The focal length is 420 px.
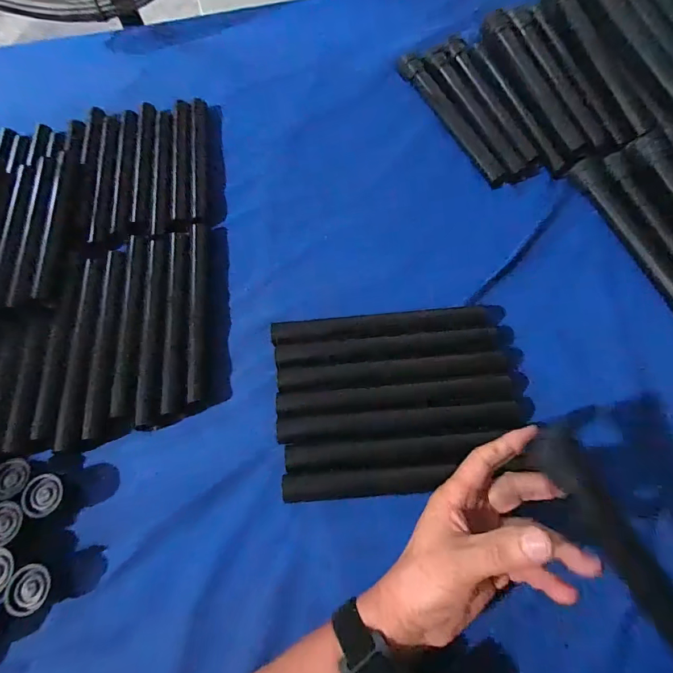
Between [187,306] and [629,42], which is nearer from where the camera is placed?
[187,306]

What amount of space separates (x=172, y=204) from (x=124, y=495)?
0.346m

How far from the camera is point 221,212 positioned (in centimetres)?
52.6

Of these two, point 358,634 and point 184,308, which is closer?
point 358,634

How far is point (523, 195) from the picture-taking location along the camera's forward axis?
50.3 centimetres

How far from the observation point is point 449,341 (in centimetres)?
44.2

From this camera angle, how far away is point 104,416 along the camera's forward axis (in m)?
0.411

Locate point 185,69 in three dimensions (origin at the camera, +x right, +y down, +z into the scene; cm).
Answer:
(-23.8, -42.3, 66.1)

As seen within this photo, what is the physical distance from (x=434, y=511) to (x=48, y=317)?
0.439 metres

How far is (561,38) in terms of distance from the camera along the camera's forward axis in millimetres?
562

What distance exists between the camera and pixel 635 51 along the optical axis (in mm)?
527

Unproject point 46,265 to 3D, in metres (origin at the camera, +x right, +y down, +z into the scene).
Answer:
(-0.333, -0.081, 0.480)

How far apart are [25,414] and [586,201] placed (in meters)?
0.646

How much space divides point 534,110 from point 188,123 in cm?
47.0

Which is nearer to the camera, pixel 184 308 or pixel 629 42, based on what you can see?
pixel 184 308

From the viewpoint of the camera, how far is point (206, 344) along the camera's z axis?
44.2cm

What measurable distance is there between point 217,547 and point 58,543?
5.32 inches

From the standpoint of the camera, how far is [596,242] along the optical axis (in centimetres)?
46.6

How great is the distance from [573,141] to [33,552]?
27.60 inches

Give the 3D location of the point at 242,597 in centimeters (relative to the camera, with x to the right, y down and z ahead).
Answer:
(-7.9, 21.8, 34.9)

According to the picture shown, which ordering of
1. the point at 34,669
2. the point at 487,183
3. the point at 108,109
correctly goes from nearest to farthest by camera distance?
1. the point at 34,669
2. the point at 487,183
3. the point at 108,109

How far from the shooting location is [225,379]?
0.434 meters

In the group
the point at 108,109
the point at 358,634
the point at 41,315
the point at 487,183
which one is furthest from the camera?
the point at 108,109
